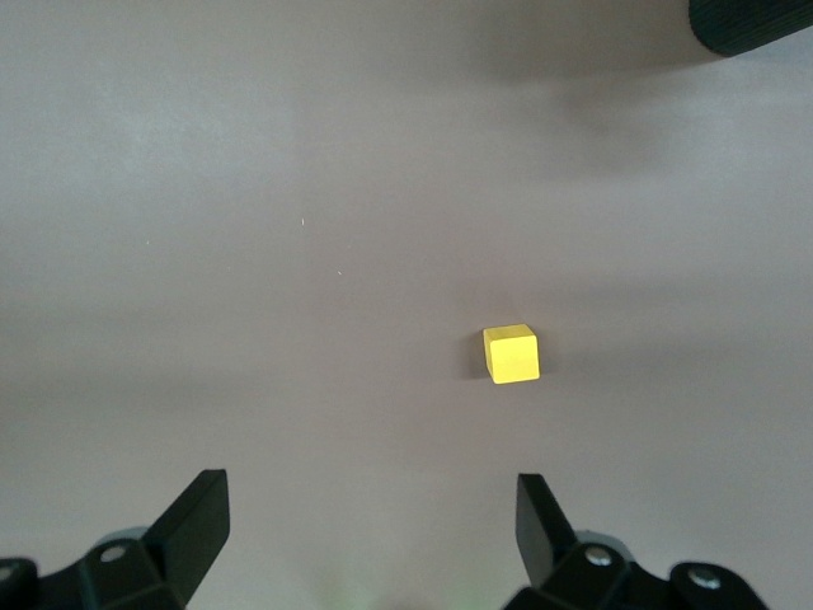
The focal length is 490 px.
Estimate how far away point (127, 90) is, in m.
0.499
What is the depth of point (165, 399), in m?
0.582
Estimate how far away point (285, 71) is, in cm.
49.5
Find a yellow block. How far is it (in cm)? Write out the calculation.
Position in the image: (511, 353)
Endpoints: (508, 326), (515, 381)
Span in the image = √((515 − 508)² + (381 − 326)²) = 55 px
Actual span ≈ 6.1 cm
Depth = focal length × actual span / span in the image = 490 × 6.1 / 55 = 54.3 cm
